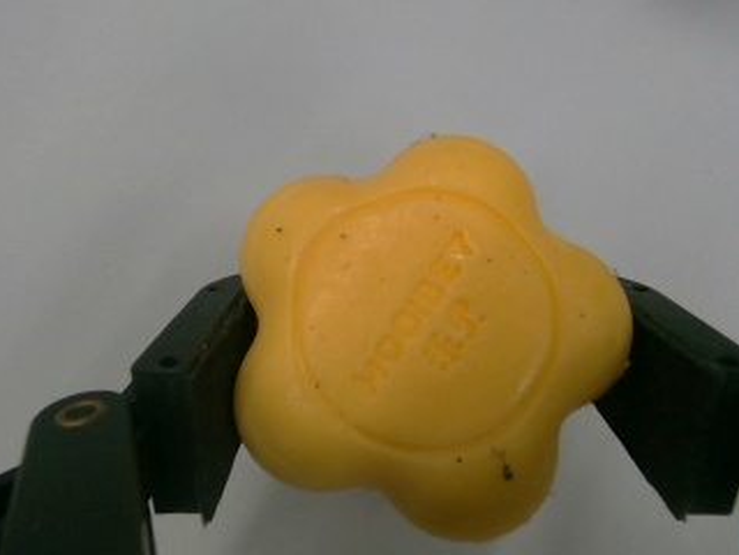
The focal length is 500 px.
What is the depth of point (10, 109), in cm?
16.1
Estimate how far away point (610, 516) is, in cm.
12.2
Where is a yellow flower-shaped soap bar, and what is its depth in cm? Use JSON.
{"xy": [446, 324], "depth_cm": 6.8}
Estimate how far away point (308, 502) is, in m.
0.125
